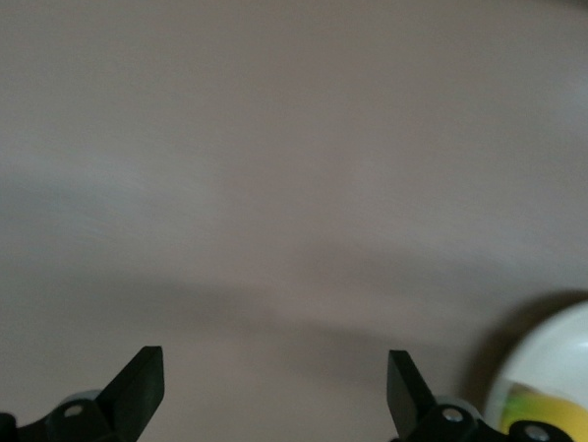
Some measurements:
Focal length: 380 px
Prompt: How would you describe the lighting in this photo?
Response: The lighting is rather dim, with soft shadows and faint reflections on the surface.

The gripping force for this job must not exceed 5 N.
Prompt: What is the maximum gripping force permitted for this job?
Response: 5 N

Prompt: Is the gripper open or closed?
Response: The gripper is open, with its two fingers apart.

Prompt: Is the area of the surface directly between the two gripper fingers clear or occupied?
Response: The area of the surface between the two fingers is clear.

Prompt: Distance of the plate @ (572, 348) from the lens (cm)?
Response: 26.1 centimetres.

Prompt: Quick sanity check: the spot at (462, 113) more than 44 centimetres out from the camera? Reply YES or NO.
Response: NO.

